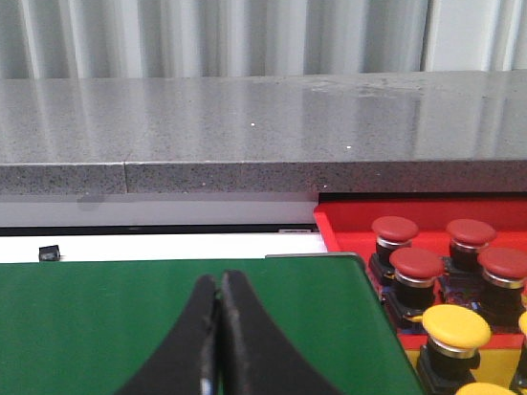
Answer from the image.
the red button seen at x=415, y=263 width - 3.6 cm
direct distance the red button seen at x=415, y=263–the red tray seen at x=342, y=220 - 19.8 cm
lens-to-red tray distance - 55.3 cm
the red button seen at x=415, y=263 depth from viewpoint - 35.5 cm
